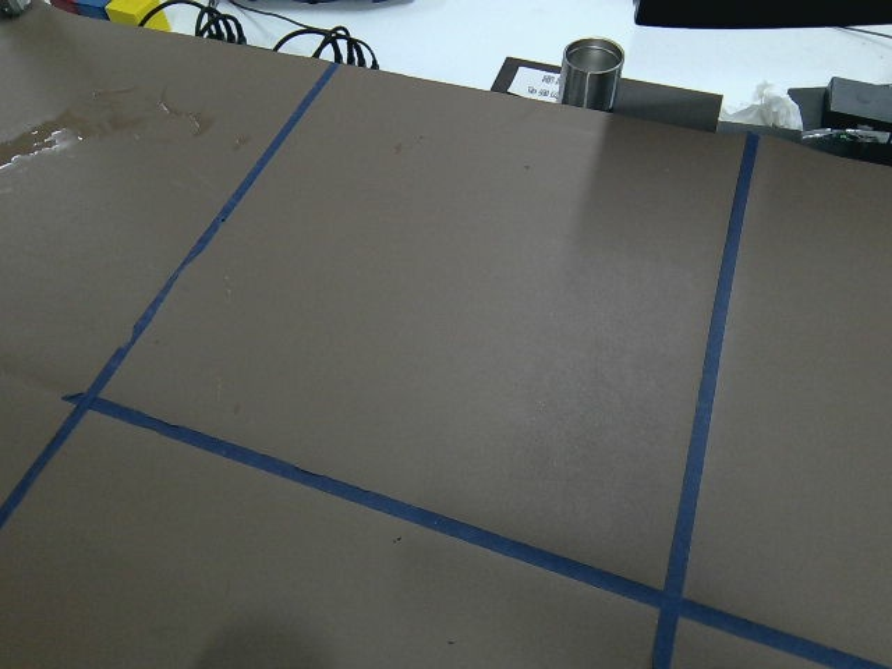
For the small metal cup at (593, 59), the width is 2.1in.
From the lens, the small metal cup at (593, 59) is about 23.8in away.
